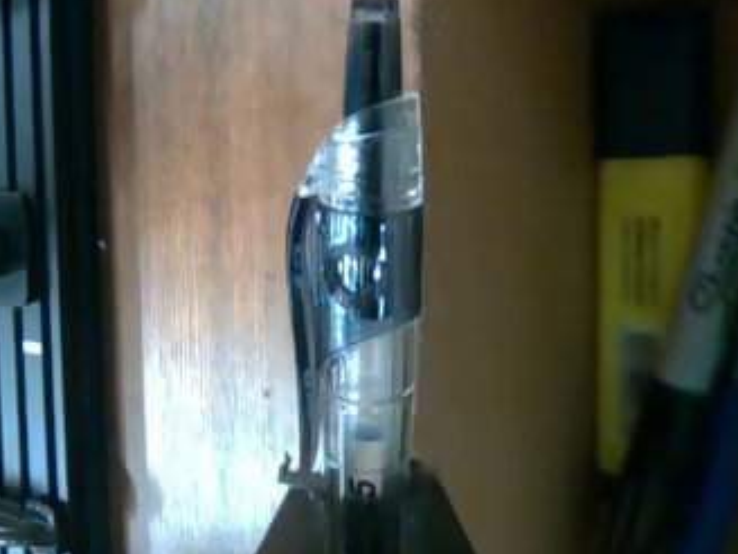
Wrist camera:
* **point (511, 273) z distance from camera:** 13 cm
* **point (129, 104) depth:** 29 cm
* **distance from camera to point (79, 183):** 30 cm
* **measured depth of point (118, 352):** 30 cm
* **point (129, 104) to point (118, 352) straight line:** 10 cm
* **point (268, 21) vs point (705, 543) farther:** point (268, 21)
* **point (705, 543) ↔ point (235, 25) distance:** 21 cm
